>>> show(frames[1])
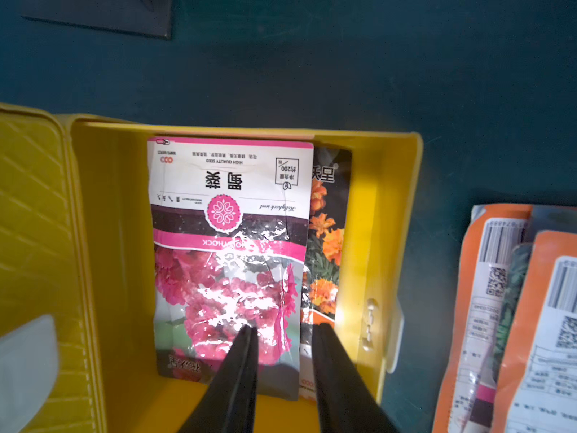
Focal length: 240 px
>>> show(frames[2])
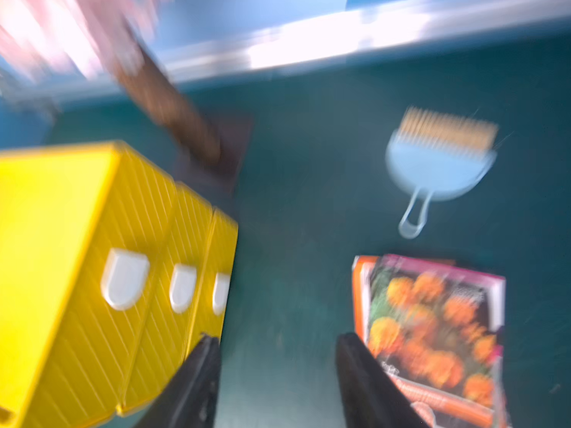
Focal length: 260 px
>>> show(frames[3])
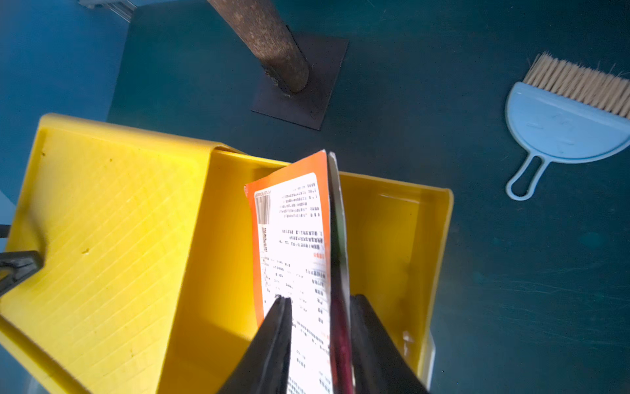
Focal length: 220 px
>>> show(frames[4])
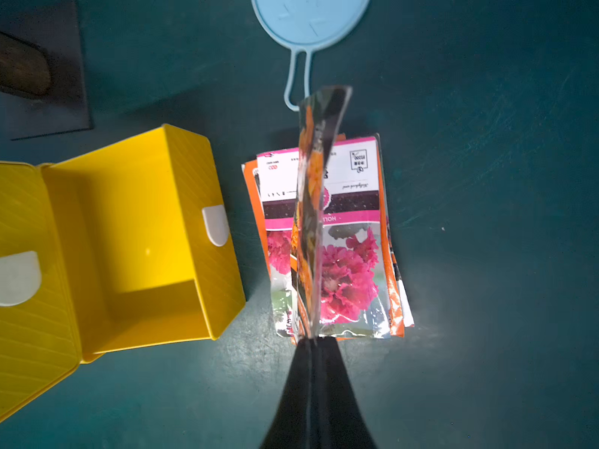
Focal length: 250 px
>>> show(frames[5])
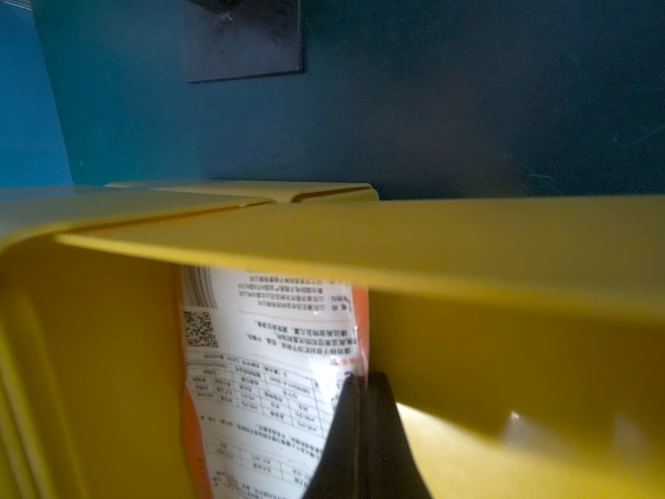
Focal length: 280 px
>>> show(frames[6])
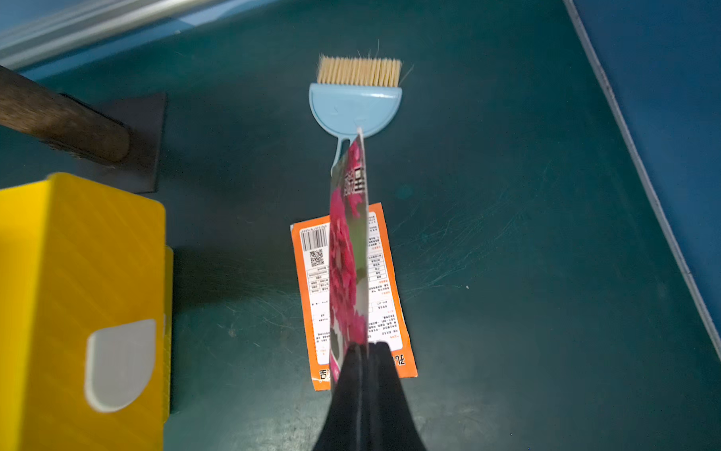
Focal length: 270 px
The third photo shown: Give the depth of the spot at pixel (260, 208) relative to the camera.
about 16.1 cm

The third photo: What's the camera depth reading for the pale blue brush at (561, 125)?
about 25.3 cm

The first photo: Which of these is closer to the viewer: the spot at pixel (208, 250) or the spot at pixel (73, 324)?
the spot at pixel (73, 324)

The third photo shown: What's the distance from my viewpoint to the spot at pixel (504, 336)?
about 25.1 cm

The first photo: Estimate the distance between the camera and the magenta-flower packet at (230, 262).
about 15.6 cm

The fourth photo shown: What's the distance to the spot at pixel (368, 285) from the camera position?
about 22.9 cm

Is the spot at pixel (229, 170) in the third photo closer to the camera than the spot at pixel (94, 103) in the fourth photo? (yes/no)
yes

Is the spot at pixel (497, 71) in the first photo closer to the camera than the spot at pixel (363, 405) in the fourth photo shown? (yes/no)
yes

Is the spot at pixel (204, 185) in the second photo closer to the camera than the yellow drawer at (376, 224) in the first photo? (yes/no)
no

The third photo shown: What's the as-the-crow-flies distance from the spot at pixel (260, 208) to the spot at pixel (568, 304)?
about 33.8 cm

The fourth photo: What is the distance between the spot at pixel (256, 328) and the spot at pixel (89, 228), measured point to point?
about 24.5 cm

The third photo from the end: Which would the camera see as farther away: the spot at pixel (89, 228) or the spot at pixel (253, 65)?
the spot at pixel (89, 228)

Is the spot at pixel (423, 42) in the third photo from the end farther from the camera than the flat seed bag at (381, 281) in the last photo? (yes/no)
no

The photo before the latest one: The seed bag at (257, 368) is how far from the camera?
about 10.8 cm

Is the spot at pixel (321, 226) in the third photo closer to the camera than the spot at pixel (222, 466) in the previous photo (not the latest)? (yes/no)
yes

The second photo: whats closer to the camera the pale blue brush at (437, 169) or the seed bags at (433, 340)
the seed bags

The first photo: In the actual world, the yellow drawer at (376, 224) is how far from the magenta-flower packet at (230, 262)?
about 9.3 cm

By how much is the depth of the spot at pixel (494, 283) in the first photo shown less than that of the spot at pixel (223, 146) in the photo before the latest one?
10.8 cm

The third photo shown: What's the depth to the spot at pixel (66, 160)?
about 18.6 cm

